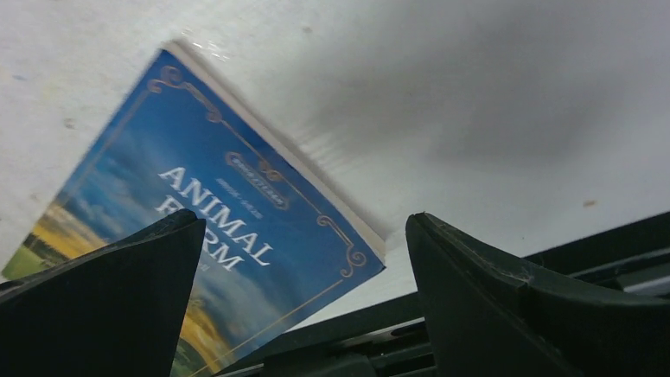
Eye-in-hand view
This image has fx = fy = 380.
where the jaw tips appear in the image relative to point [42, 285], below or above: Above
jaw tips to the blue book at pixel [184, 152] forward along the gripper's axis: 0.043 m
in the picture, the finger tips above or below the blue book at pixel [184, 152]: Below
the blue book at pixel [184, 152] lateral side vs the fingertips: Left
